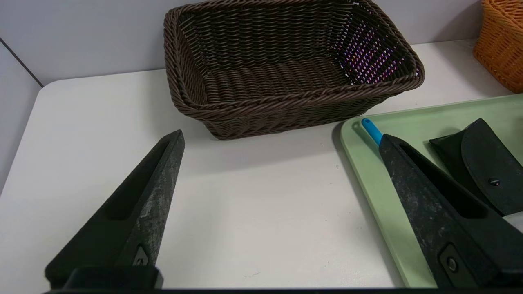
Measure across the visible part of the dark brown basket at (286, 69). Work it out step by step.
True size ≈ 29.7 cm
Edge pixels: (167, 77), (408, 43)
Apparent size = √((408 - 167)² + (77 - 43)²) = 243 px
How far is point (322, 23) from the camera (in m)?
0.412
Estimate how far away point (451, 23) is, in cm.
48.2
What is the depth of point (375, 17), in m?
0.367
